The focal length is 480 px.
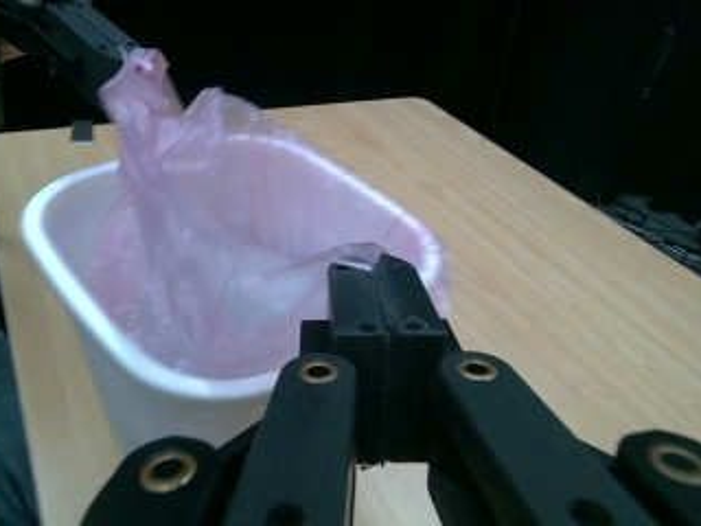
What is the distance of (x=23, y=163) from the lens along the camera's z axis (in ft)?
1.404

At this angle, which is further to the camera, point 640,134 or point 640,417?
point 640,134

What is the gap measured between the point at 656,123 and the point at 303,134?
1.657 meters

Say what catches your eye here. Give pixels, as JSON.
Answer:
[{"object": "bag", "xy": [193, 198]}]

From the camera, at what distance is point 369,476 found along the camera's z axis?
0.271 m

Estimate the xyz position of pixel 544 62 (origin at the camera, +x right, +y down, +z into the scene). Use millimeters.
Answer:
(596, -619, 1492)

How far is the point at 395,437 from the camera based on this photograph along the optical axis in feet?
0.257

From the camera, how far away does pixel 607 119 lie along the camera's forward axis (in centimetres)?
149.4

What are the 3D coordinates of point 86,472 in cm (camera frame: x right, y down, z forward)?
(-13.8, 11.0, 24.1)

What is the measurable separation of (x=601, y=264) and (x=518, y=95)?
49.32 inches

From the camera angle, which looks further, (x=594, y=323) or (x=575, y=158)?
(x=575, y=158)

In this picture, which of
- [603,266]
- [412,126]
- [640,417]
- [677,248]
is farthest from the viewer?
[677,248]

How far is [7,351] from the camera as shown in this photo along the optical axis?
367mm

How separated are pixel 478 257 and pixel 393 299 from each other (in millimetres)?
388

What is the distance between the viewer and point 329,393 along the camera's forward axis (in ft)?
0.212

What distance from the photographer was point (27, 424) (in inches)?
9.94

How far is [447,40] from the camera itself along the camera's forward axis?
147.6cm

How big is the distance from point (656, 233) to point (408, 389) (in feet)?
7.112
